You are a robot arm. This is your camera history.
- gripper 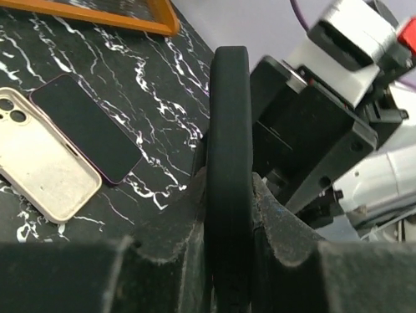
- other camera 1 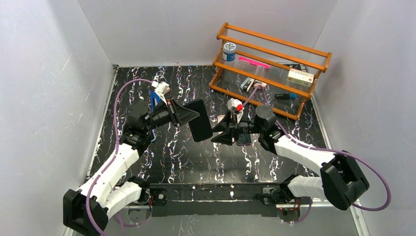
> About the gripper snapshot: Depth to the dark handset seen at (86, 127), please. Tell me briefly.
Close to 44.7 cm.
